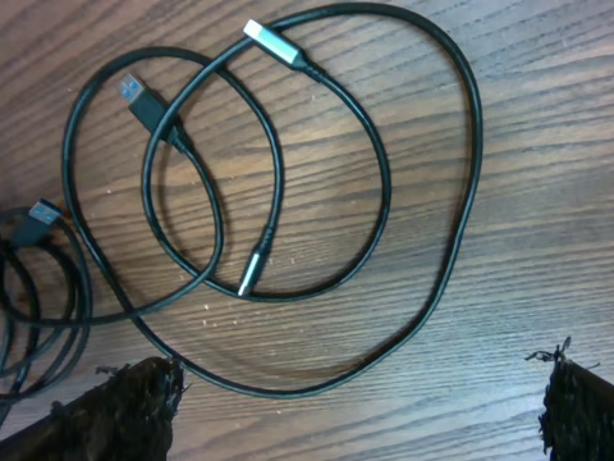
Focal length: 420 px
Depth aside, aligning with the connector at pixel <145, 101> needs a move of 11.8 cm left and 4.2 cm up.
